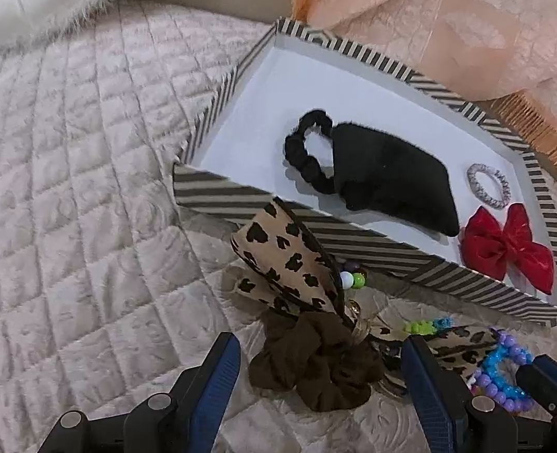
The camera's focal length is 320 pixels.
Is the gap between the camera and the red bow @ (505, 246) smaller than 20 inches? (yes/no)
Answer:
Yes
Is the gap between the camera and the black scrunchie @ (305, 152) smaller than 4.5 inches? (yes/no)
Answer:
No
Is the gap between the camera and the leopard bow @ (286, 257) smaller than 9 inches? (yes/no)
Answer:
Yes
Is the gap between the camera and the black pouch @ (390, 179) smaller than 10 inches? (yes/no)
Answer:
Yes
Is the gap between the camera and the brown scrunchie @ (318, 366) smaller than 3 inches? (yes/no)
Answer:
No
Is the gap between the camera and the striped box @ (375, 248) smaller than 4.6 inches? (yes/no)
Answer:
No
